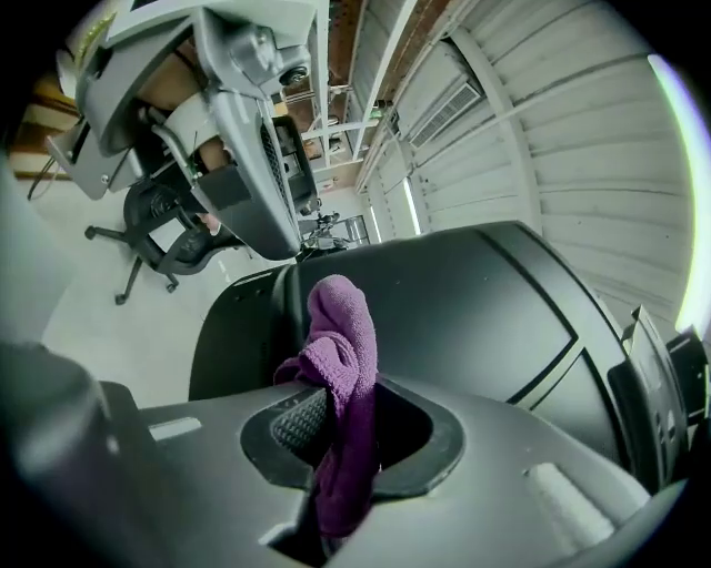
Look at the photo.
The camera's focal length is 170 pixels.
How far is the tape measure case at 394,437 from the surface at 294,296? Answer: I can't find the tape measure case in this picture.
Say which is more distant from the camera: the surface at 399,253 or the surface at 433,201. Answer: the surface at 433,201
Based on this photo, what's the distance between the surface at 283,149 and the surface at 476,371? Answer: 61.6 cm
